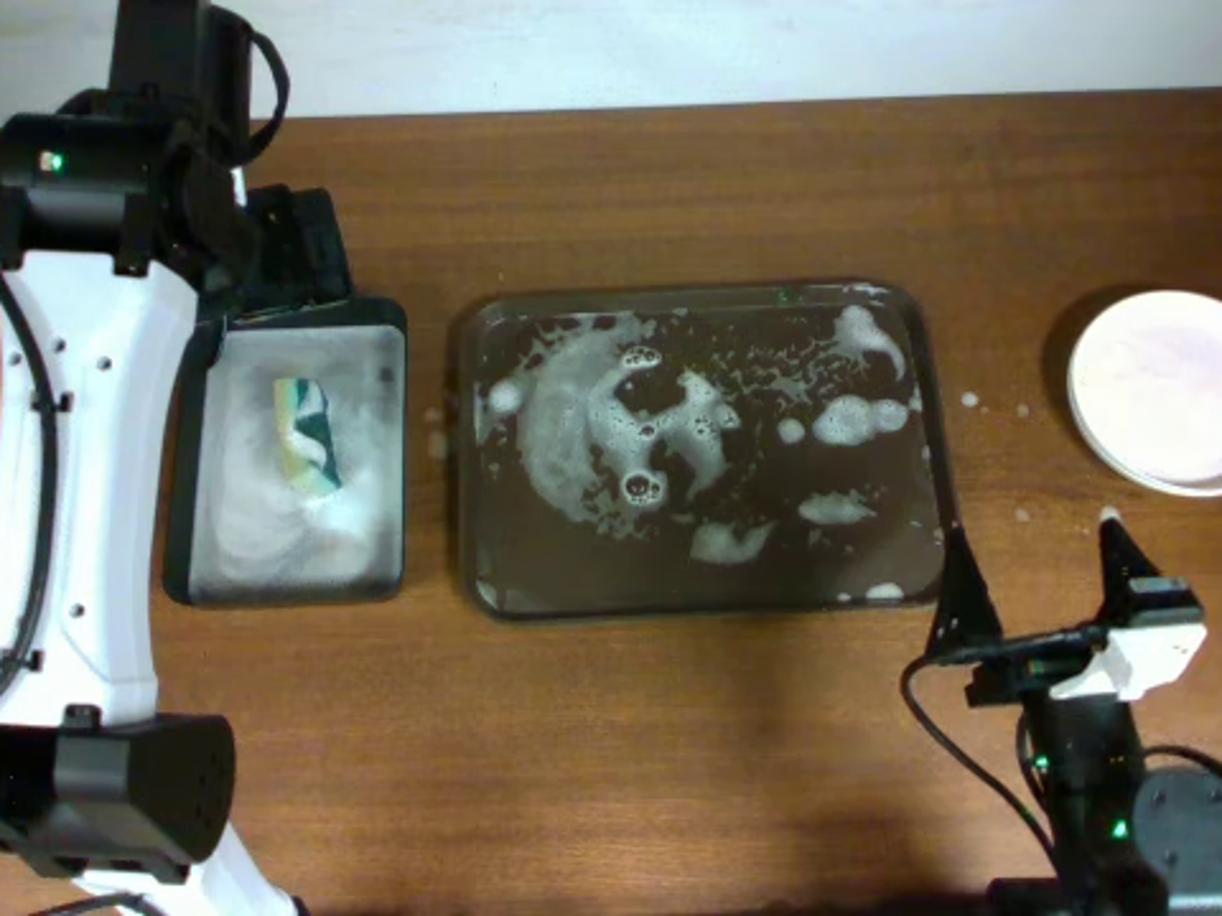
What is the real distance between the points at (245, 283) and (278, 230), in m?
0.049
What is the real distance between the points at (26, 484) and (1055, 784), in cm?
53.4
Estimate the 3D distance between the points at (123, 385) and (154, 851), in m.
0.192
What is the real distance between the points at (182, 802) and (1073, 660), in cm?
46.1
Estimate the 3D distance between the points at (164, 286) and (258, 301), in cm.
18.1
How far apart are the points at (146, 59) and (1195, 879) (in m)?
0.602
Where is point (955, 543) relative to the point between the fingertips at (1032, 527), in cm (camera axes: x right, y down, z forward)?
-5.1, 0.8, -1.4
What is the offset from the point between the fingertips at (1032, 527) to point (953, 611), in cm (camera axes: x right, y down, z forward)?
-5.1, 4.9, -1.2
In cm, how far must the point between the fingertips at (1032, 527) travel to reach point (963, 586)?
7.3
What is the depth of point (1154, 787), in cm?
55.0
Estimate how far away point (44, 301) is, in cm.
44.4
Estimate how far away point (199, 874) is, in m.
0.528
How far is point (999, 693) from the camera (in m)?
0.658
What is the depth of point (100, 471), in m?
0.436
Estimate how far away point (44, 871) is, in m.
0.500
